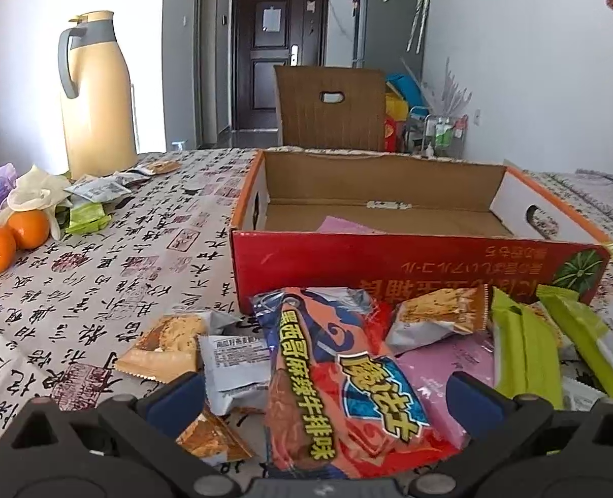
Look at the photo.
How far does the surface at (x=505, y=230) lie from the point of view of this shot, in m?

0.431 m.

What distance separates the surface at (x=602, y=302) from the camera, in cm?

29.4 cm.

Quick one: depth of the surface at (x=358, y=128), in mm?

1244 mm.

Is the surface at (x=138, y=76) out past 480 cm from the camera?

No.

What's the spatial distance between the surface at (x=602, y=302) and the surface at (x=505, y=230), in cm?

16.3 cm.

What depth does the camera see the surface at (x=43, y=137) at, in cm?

251.9 cm.

